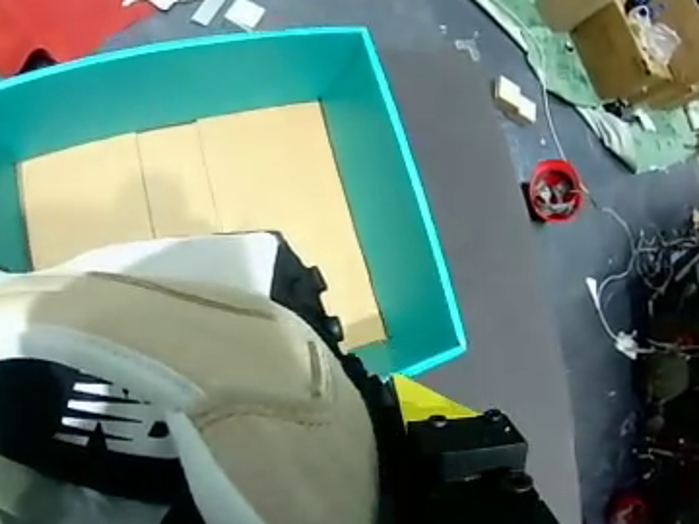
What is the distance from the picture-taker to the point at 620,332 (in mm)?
1769

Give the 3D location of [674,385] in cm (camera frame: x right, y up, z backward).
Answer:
(164.7, -67.4, -155.0)

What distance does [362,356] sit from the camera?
398mm

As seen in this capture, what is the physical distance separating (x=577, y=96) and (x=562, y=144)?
35.8 centimetres

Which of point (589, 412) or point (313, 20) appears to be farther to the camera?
point (589, 412)

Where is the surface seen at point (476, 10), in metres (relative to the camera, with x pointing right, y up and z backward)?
(0.621, 1.216, -1.667)

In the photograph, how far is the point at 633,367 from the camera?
70.99 inches

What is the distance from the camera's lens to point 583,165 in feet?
5.90

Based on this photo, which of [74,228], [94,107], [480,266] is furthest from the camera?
[480,266]

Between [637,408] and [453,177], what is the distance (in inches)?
85.65

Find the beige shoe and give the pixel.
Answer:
(173,348)

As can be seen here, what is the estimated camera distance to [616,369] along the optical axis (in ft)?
5.72

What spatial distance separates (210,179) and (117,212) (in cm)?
10.3

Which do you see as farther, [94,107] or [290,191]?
[290,191]

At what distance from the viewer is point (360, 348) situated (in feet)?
1.42

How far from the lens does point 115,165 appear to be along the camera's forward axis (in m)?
0.36

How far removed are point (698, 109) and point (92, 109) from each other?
431.0 centimetres

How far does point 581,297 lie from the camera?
168.1 centimetres
